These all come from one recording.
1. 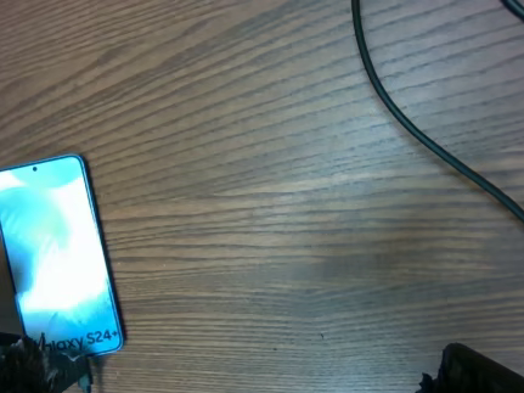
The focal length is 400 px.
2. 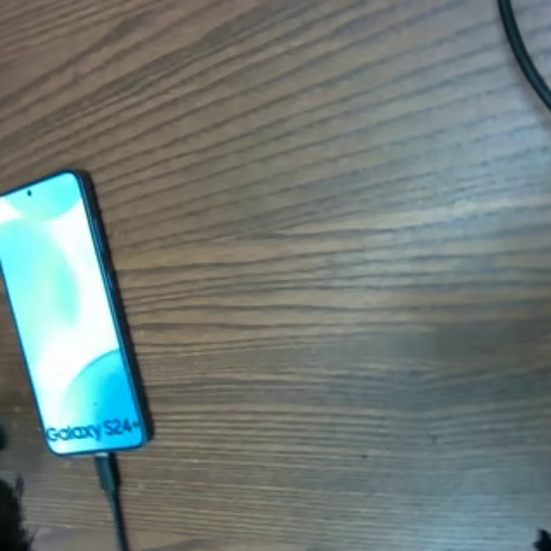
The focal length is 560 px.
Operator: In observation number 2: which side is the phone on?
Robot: left
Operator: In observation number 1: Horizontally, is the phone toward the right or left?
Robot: left
